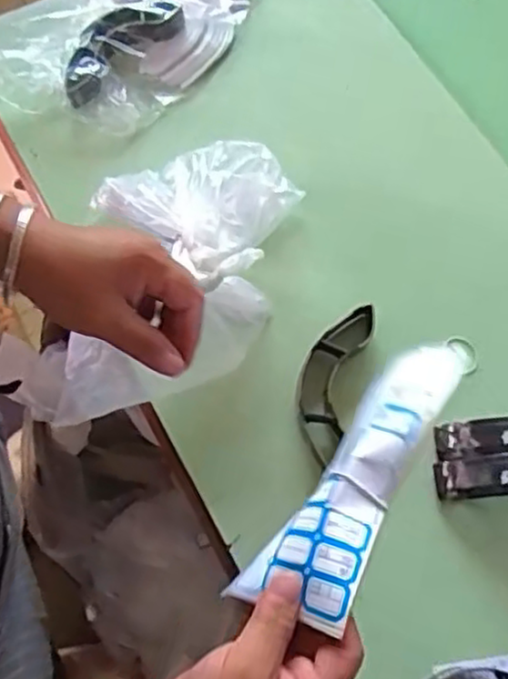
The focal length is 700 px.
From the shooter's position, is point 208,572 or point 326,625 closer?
point 326,625

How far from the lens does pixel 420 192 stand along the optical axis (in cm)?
81.5

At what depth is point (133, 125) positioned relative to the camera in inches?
33.10

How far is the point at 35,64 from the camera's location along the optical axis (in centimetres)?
80.5

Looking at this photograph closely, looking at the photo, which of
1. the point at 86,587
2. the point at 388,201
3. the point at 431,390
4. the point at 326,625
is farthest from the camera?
the point at 86,587

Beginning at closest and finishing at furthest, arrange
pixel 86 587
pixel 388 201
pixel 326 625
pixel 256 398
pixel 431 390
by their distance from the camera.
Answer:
pixel 326 625 → pixel 431 390 → pixel 256 398 → pixel 388 201 → pixel 86 587

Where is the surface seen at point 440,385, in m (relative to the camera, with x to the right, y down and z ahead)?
(0.123, 0.029, 0.470)

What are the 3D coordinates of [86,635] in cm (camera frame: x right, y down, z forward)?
(-28.4, 49.6, 124.1)

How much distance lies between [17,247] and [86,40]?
0.530 m

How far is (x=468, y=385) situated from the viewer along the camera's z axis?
2.638 feet

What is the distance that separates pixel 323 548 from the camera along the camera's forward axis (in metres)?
0.419

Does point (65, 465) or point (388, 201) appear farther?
point (65, 465)

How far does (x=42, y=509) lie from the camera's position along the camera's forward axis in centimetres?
92.9

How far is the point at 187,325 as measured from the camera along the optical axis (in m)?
0.430

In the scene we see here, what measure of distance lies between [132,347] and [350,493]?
160 mm

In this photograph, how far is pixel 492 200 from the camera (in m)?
0.804

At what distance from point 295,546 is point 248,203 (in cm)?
36.5

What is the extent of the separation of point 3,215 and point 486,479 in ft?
1.727

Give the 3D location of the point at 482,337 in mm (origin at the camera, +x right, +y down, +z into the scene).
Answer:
(260, -4, 801)

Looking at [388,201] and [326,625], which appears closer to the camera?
[326,625]

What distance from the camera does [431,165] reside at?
81.8 cm

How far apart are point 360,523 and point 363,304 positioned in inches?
14.84

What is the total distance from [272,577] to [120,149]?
1.847 ft
